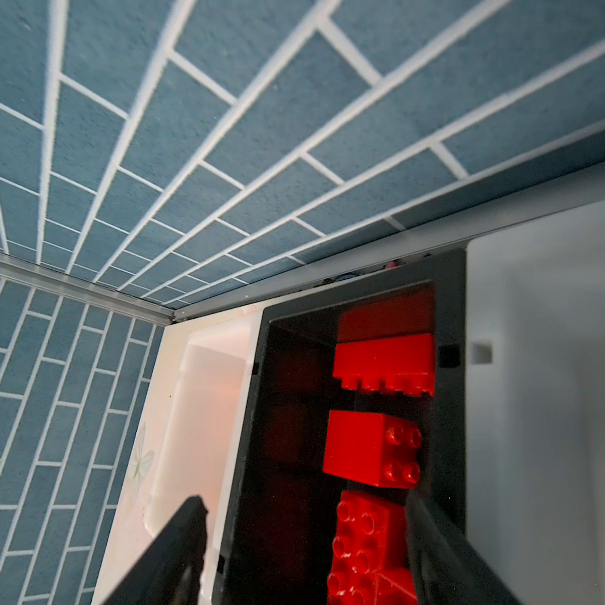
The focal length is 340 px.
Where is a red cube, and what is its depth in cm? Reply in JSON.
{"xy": [371, 442], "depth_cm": 17.3}
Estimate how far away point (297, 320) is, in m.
0.18
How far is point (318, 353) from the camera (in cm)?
21.3
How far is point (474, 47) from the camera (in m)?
0.14
